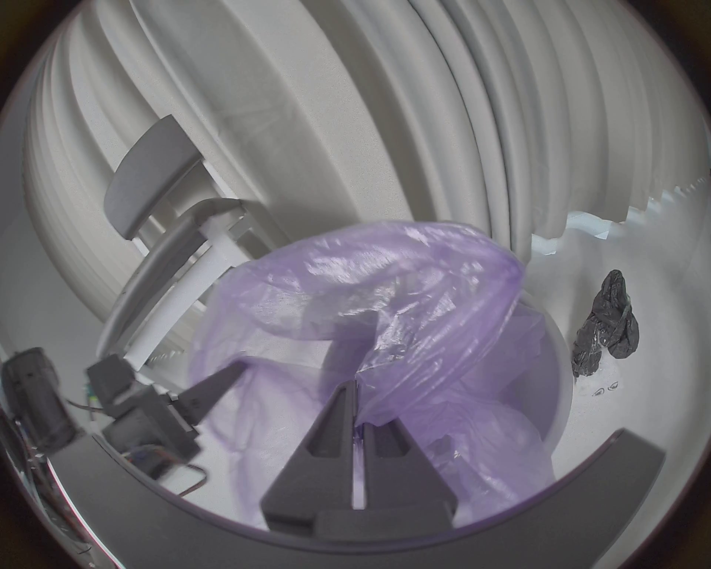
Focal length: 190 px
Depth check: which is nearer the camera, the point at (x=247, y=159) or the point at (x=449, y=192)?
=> The point at (x=247, y=159).
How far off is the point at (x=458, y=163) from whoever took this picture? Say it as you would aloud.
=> Ten inches.
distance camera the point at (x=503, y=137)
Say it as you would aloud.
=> Eight inches.
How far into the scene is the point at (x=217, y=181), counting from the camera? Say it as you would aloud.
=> Seventeen inches.
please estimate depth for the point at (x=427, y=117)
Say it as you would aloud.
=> Nine inches.
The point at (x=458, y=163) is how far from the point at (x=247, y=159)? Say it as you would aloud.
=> Fourteen inches.
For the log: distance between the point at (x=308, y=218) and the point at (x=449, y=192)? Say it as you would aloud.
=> Eleven inches.
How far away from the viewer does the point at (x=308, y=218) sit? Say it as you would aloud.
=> Fourteen inches.
